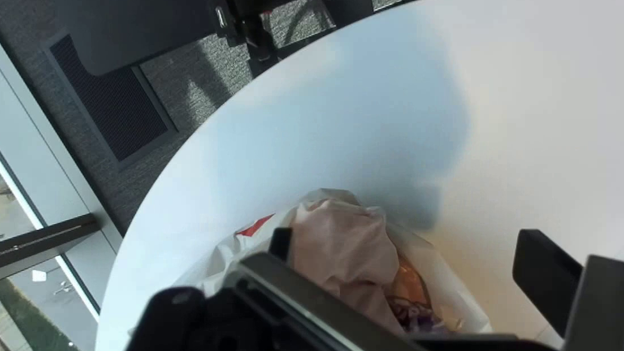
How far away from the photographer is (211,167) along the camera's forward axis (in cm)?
45.1

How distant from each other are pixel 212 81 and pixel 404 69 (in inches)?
37.29

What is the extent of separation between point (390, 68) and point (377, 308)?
22.6 cm

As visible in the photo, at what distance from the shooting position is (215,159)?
1.475 feet

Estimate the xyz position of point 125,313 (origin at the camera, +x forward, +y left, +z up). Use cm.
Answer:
(50.1, 22.2, -16.5)

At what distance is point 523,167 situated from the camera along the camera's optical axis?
1.279 feet

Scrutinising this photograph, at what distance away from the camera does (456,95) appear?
1.286ft

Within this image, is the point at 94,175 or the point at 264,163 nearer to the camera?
the point at 264,163

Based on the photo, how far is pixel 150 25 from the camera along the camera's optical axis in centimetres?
44.9

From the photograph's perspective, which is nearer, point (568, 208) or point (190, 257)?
point (568, 208)

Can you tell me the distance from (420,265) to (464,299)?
0.166 feet

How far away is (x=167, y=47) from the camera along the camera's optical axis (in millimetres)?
450

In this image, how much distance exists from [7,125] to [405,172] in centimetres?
145.2

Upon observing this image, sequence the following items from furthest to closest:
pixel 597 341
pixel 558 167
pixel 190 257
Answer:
pixel 190 257, pixel 558 167, pixel 597 341

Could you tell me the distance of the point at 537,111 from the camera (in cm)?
37.9

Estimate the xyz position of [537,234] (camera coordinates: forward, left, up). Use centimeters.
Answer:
(14.9, -8.3, -2.2)

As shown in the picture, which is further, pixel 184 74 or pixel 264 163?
pixel 184 74

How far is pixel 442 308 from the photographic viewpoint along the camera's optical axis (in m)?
0.377

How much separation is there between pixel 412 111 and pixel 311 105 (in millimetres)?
101

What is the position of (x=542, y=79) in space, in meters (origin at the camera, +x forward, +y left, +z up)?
(0.373, -0.211, 0.087)

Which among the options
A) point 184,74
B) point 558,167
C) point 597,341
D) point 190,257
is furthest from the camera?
point 184,74

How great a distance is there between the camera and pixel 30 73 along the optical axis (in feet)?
4.489

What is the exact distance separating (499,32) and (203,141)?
311 mm
